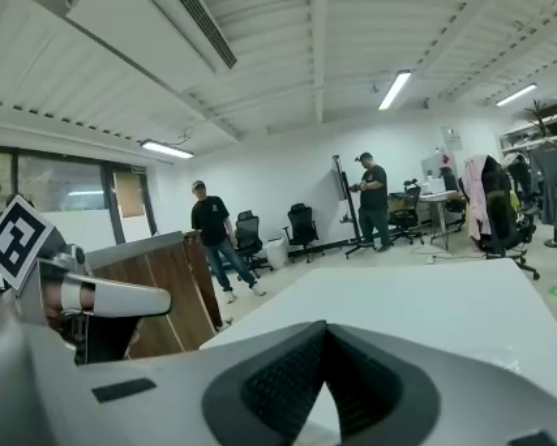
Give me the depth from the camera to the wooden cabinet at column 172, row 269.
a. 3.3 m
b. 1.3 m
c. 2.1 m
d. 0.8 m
b.
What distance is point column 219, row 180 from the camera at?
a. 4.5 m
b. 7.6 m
a.
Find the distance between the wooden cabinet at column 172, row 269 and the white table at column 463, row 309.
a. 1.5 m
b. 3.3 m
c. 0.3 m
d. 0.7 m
a.
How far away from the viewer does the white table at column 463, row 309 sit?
0.3 m
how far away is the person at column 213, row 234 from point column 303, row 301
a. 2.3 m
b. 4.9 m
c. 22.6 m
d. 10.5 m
a.
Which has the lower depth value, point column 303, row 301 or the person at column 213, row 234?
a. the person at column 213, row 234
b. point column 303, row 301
b.
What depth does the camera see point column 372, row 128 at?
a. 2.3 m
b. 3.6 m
b.
